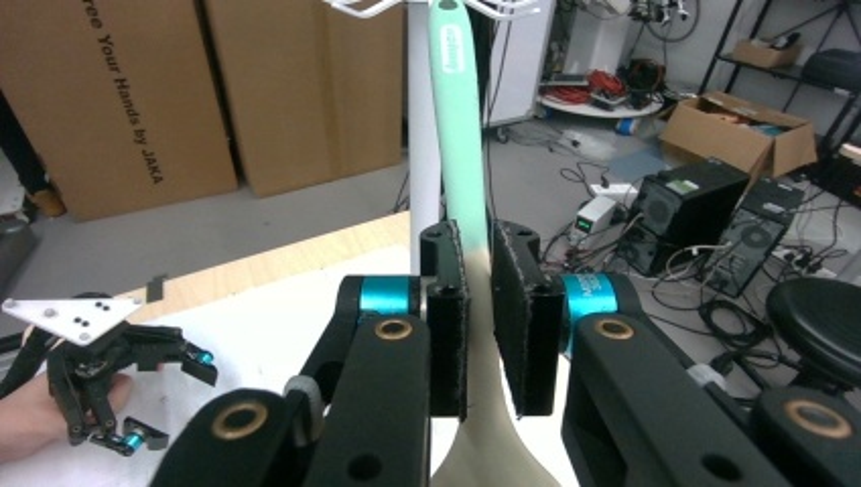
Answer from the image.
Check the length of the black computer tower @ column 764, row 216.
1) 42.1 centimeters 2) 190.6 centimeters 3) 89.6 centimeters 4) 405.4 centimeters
1)
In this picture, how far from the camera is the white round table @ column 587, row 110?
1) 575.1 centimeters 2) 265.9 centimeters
2)
